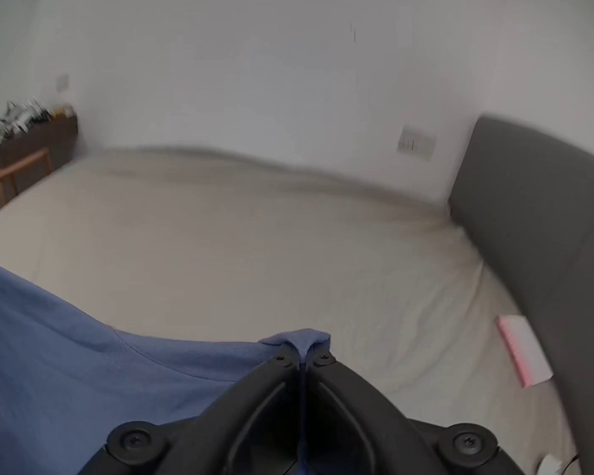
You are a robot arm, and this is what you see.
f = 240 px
the spot at (x=123, y=299) depth (from camera) (cm): 37
the spot at (x=105, y=205) depth (from camera) (cm): 62
the spot at (x=415, y=159) depth (from camera) (cm): 100
the spot at (x=138, y=147) depth (from camera) (cm): 111
the spot at (x=330, y=242) depth (from camera) (cm): 64
the spot at (x=348, y=203) depth (from camera) (cm): 87
depth of the spot at (x=348, y=195) (cm): 94
Euclidean distance the spot at (x=330, y=242) to the spot at (x=123, y=299) (cm): 51
